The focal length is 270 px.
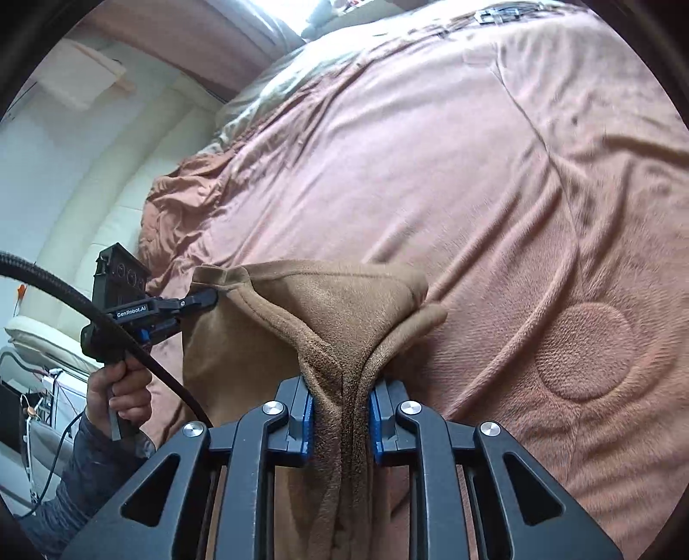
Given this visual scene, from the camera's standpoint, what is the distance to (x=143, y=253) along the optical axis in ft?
2.18

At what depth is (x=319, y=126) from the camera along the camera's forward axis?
0.36 meters

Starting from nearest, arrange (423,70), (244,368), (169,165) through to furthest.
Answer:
(244,368) < (423,70) < (169,165)

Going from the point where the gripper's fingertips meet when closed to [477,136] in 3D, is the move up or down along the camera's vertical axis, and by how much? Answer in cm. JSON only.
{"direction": "up", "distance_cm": 15.2}

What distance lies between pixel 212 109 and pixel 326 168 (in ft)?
5.05

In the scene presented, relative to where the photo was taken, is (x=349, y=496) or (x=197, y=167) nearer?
(x=349, y=496)

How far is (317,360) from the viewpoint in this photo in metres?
0.10

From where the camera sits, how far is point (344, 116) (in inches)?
12.49

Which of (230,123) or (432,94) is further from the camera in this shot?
(230,123)

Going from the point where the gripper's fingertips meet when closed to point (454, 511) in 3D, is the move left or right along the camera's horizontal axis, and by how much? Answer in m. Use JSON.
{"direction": "right", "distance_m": 0.022}

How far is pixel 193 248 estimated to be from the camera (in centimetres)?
56.3

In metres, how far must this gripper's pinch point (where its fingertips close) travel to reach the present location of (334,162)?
0.23

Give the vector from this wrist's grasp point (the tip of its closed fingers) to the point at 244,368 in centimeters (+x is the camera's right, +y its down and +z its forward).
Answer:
(-6.7, 1.6, 4.1)

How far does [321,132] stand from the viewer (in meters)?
0.34

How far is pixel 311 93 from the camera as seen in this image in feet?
1.71

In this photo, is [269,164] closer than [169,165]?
Yes

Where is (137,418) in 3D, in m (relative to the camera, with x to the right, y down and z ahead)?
(-0.171, 0.107, 0.162)

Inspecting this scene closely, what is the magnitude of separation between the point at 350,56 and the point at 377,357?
0.76 metres

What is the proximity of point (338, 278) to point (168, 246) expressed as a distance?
743 millimetres

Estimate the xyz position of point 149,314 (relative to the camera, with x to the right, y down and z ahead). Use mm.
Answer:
(-163, 20, 189)

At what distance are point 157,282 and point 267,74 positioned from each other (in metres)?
1.00

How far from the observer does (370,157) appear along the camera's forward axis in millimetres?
239

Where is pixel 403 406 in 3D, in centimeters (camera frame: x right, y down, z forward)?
(1.9, 3.6, 8.0)

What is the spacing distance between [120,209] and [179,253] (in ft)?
2.23

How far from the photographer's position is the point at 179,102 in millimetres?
1124

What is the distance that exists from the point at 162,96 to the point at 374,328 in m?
1.81

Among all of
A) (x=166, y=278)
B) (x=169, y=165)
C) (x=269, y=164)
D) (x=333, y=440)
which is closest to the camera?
(x=333, y=440)
